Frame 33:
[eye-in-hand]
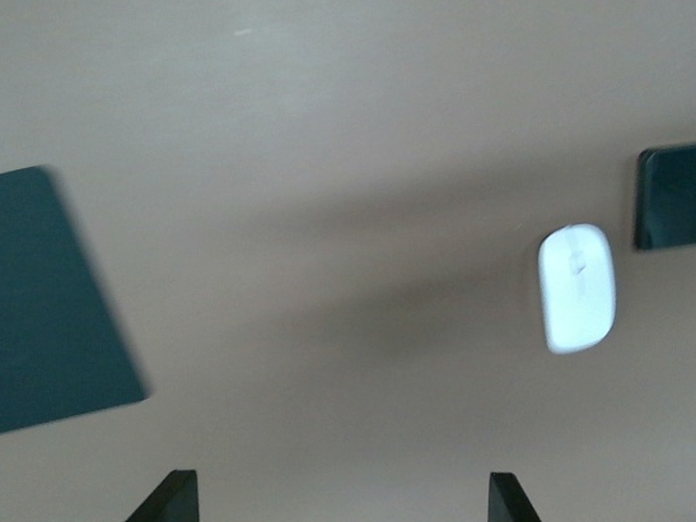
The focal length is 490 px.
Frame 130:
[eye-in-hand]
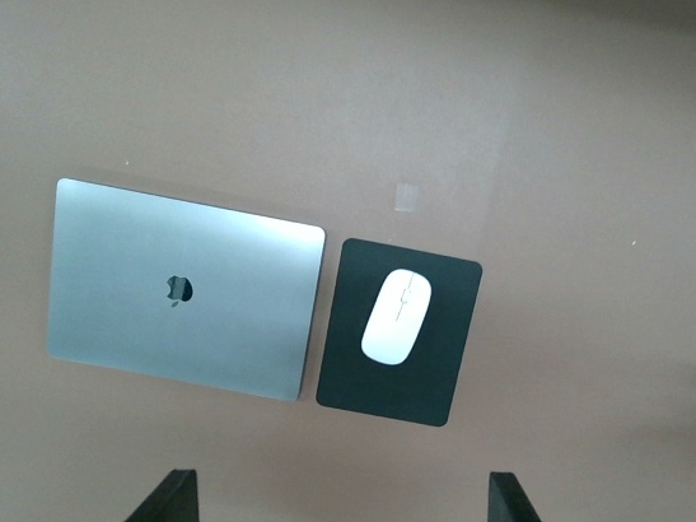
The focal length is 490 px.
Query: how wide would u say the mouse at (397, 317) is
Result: About 5.8 centimetres.
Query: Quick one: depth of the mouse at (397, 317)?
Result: About 55.6 centimetres.
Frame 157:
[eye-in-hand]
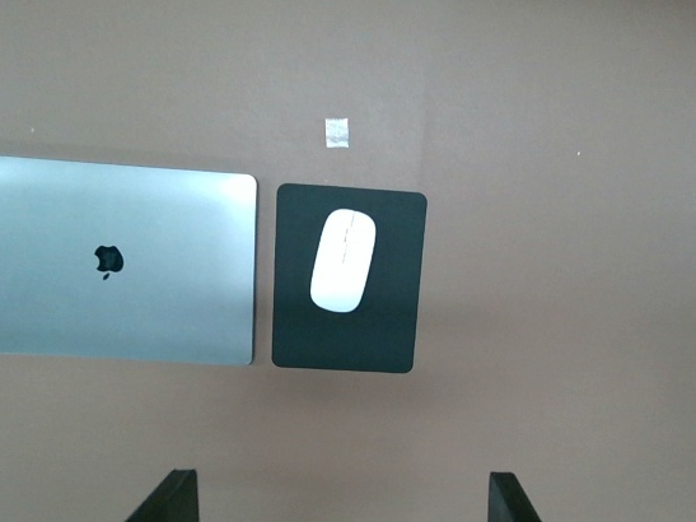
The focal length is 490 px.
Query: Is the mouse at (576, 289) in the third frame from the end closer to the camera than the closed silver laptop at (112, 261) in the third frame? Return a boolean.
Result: True
